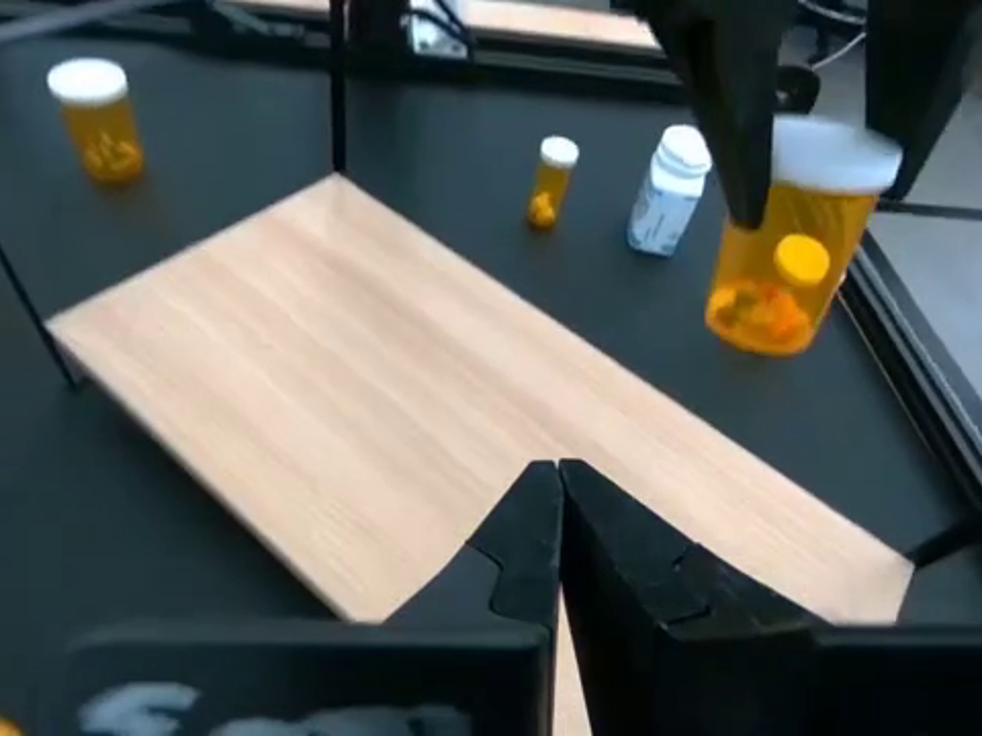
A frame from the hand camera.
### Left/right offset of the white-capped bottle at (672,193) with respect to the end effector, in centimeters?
right: 11.6

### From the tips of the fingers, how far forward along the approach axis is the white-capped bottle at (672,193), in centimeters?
38.6

